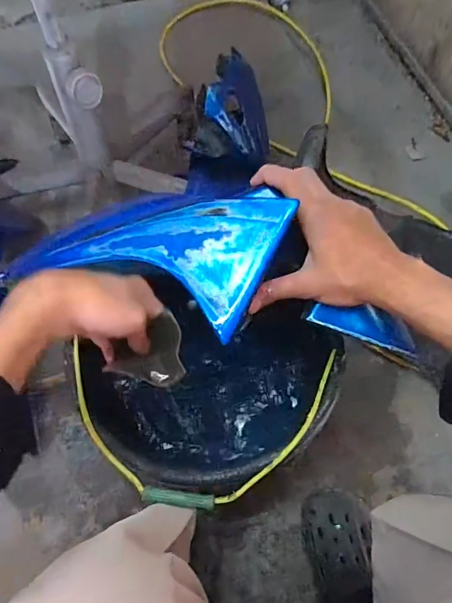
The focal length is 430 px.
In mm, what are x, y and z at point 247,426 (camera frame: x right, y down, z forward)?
(31, 180, 584)

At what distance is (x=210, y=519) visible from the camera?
2.005 ft

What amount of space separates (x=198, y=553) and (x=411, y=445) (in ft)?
1.271

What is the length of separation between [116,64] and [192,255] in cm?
131.3

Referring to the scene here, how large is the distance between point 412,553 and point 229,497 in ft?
0.647

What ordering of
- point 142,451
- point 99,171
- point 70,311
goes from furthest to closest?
point 99,171, point 142,451, point 70,311

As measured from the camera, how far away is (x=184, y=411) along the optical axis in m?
0.588

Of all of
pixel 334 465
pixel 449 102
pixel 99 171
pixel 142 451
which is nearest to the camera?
pixel 142 451

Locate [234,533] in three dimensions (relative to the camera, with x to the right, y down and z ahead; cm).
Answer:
(1.3, 36.1, 61.1)

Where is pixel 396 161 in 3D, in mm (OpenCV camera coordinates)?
(393, -310, 1032)

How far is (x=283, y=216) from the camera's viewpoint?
0.379 meters

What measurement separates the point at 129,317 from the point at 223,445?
0.941ft

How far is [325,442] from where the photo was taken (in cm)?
69.0

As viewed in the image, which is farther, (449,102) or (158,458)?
(449,102)

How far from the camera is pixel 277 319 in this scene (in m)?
0.624

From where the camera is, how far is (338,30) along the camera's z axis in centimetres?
128.2

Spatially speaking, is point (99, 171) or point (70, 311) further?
point (99, 171)

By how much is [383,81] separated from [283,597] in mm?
1182

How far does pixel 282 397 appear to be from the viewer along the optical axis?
595mm

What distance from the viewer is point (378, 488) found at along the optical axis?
2.170ft

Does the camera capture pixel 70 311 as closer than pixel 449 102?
Yes

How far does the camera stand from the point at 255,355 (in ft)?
2.048

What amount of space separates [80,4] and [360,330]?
1413 millimetres
